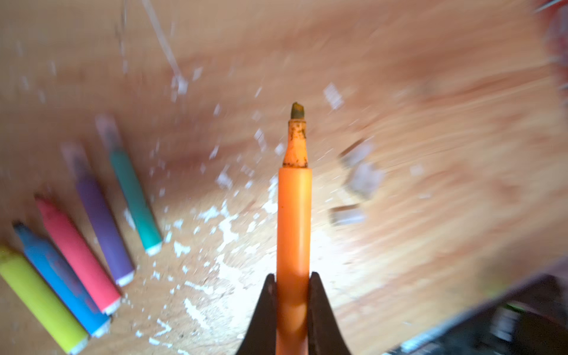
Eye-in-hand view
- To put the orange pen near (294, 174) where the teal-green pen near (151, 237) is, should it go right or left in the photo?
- Left
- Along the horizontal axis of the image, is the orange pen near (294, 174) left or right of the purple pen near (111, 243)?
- Right
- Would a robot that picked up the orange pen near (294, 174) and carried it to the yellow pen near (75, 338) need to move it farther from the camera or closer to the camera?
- Farther
